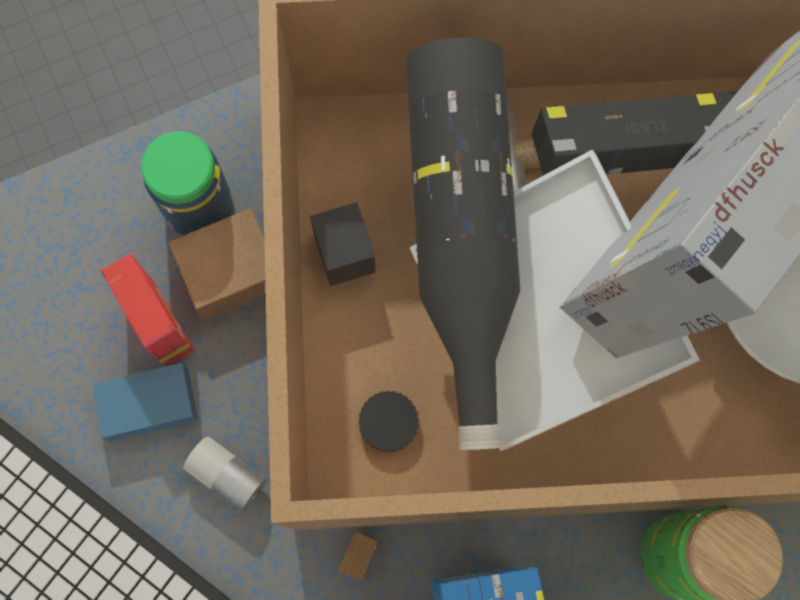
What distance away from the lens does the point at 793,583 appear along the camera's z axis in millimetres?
852

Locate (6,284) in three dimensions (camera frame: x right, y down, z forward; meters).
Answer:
(-0.345, -0.014, 0.907)

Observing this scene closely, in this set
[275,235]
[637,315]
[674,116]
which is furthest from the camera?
[674,116]

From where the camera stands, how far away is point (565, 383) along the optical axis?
78.5 centimetres

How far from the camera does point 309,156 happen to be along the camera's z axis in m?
0.936

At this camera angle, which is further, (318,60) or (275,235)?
(318,60)

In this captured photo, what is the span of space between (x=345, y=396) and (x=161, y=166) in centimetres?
24.4

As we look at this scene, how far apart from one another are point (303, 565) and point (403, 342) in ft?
0.669

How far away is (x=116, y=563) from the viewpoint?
2.735 feet

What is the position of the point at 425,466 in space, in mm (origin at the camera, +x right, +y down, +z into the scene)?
(21, 140, 869)

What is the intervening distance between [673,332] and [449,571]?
1.002 feet

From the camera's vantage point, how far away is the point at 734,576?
0.714 meters

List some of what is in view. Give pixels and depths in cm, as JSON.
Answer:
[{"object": "cap", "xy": [388, 421], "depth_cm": 86.4}, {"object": "block", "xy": [145, 402], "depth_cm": 85.4}]

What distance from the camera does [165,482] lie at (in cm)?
86.6

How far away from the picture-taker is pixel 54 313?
0.901 metres

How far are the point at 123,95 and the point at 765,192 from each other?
1.585 m

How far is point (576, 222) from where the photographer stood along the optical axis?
2.602ft

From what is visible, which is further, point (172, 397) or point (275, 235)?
point (172, 397)
